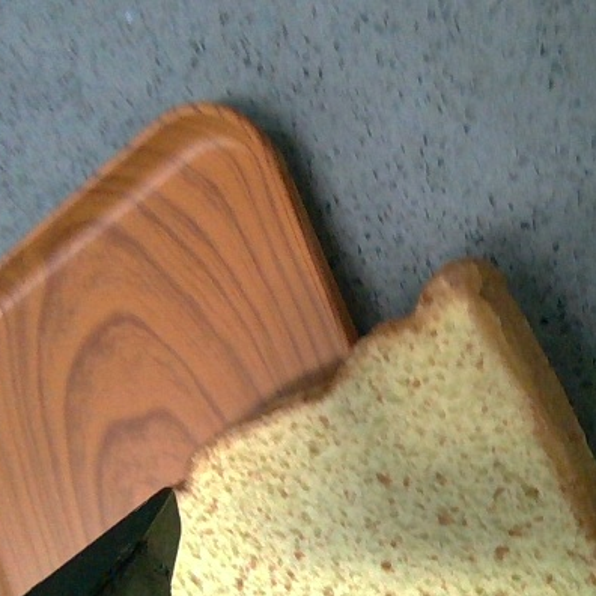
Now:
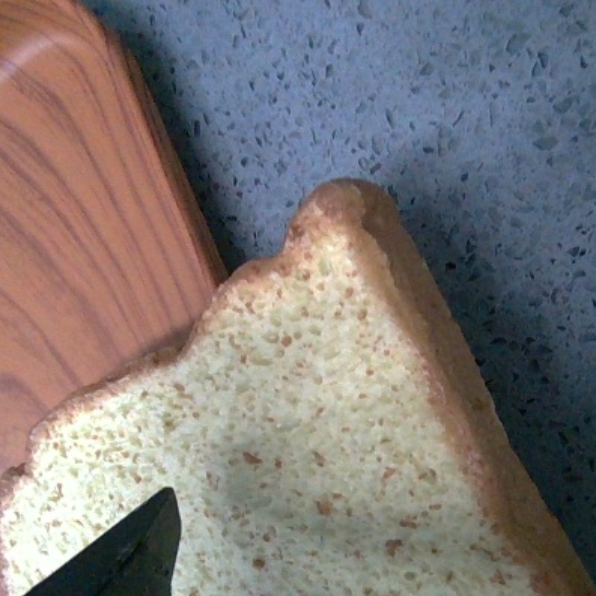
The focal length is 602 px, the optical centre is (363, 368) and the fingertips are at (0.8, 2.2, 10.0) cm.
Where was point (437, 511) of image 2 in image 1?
[540, 522]
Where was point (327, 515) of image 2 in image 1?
[446, 525]
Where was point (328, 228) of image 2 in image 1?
[453, 296]
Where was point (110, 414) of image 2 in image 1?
[263, 441]
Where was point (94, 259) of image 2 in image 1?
[239, 314]
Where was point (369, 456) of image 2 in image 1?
[483, 477]
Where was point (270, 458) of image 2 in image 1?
[399, 478]
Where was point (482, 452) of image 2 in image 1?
[577, 475]
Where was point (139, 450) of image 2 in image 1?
[286, 471]
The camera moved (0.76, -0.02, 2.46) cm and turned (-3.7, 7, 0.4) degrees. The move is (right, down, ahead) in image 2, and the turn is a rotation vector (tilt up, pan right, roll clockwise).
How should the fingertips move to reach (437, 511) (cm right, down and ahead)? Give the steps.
Match in image 1: (540, 522)
Lens distortion: small
Without the rotation = (540, 522) rotated by (3.7, -7, -0.4) degrees = (461, 477)
Parallax in y = 477 - 511 = -34 px
Pixels from centre = 477 - 368 = 109 px
Depth = (focal length * move down - pixels from centre * move ahead) / parallax = (602 * (-0.02) - 109 * 2.46) / (-34) = (-12.04 - 268.14) / (-34) = -280.18 / (-34) = 8.2 cm
Right of the camera = (x - centre x) * depth / focal length = (437 - 363) * 8.2 / 602 = 1.0 cm
Down from the camera = (y - centre y) * depth / focal length = (511 - 368) * 8.2 / 602 = 1.9 cm
From the fingertips = (right, down, depth) - fingertips = (1.0, 1.9, 8.2) - (0.8, 2.2, 10.0) = (0.2, -0.3, -1.8) cm
Would the fingertips close on that exact spot? maybe
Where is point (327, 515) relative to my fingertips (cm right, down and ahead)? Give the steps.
Match in image 1: (446, 525)
Lens distortion: small
Without the rotation = (446, 525) rotated by (3.7, -7, -0.4) degrees = (372, 483)
Parallax in x = 372 - 327 = 45 px
Pixels from centre = 372 - 363 = 9 px
Depth = (focal length * move right - pixels from centre * move ahead) / parallax = (602 * 0.76 - 9 * 2.46) / 45 = (457.52 - 22.14) / 45 = 435.38 / 45 = 9.7 cm
Right of the camera = (x - centre x) * depth / focal length = (327 - 363) * 9.7 / 602 = -0.6 cm
Down from the camera = (y - centre y) * depth / focal length = (515 - 368) * 9.7 / 602 = 2.4 cm
From the fingertips = (right, down, depth) - fingertips = (-0.6, 2.4, 9.7) - (0.8, 2.2, 10.0) = (-1.4, 0.2, -0.3) cm
Would the fingertips close on that exact spot? yes
